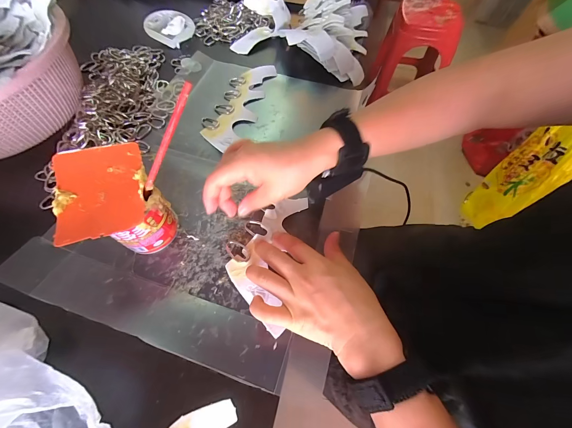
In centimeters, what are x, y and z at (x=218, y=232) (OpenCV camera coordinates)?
(-8.2, 2.3, 31.9)

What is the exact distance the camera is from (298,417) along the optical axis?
84.2 cm

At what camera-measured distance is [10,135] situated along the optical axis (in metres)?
0.33

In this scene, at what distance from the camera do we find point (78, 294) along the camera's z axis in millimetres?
274

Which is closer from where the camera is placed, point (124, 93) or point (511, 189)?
point (124, 93)

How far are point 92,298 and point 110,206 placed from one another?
10.3 cm

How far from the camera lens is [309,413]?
848 millimetres

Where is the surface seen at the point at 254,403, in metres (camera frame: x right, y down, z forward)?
(-0.028, 0.171, 0.236)

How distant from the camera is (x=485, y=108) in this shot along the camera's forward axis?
0.25 meters

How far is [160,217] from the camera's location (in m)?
0.27

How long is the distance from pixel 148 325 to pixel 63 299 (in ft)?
0.32

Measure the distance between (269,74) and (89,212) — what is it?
0.35 m

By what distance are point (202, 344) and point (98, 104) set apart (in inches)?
14.34

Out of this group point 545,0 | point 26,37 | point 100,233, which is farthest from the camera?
point 545,0

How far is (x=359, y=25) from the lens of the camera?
52.8cm

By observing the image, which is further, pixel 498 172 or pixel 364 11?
pixel 498 172

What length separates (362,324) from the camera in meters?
0.22

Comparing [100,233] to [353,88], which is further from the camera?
[353,88]

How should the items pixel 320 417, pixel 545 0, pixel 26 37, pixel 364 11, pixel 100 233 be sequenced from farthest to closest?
1. pixel 545 0
2. pixel 320 417
3. pixel 364 11
4. pixel 26 37
5. pixel 100 233

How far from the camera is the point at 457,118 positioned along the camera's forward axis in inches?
10.34

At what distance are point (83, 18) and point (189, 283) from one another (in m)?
0.76

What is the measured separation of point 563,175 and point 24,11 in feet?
4.03

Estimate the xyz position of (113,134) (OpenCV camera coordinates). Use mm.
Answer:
(-250, -116, 381)
